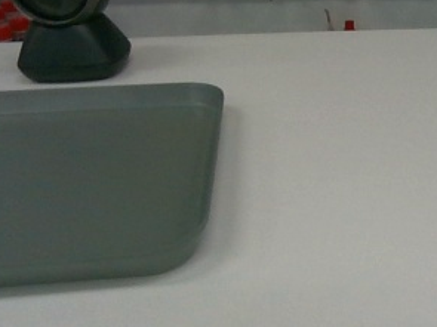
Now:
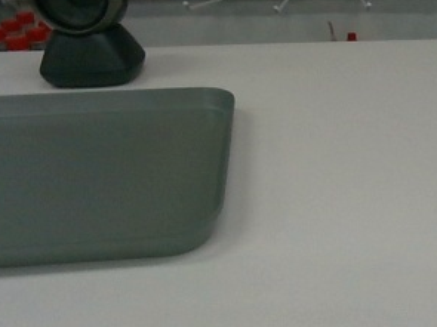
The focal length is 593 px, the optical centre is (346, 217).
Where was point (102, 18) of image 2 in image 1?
[83, 8]
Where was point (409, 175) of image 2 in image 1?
[412, 179]
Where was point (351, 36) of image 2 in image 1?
[349, 24]
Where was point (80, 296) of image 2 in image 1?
[48, 324]
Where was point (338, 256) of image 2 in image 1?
[335, 275]
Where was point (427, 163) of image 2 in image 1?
[431, 166]
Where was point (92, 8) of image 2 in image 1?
out of view
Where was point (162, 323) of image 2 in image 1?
out of view
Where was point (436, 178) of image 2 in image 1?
out of view
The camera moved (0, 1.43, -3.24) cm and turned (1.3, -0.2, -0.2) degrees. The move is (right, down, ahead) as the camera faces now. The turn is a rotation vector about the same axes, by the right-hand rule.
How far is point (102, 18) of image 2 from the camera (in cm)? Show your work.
Match in image 1: (83, 8)
Lens distortion: small
With the camera's turn undone = (83, 8) rotated by (-1.3, 0.2, 0.2) degrees = (88, 22)
Parallax in x = 88 − 102 = -14 px
Pixels from centre = 88 − 346 = -258 px
Depth = (focal length × move right − pixels from centre × move ahead) ÷ parallax = (593 × 0 − (-258) × (-3.24)) ÷ (-14) = (0 − 835.92) ÷ (-14) = -835.92 ÷ (-14) = 59.7 cm
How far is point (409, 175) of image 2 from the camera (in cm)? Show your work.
Match in image 1: (412, 179)
Lens distortion: small
With the camera's turn undone = (412, 179) rotated by (-1.3, 0.2, 0.2) degrees = (414, 193)
Parallax in y = 193 − 175 = 18 px
Pixels from centre = 193 − 217 = -24 px
Depth = (focal length × move down − pixels from centre × move ahead) ÷ parallax = (593 × 1.43 − (-24) × (-3.24)) ÷ 18 = (847.99 − 77.76) ÷ 18 = 770.23 ÷ 18 = 42.8 cm
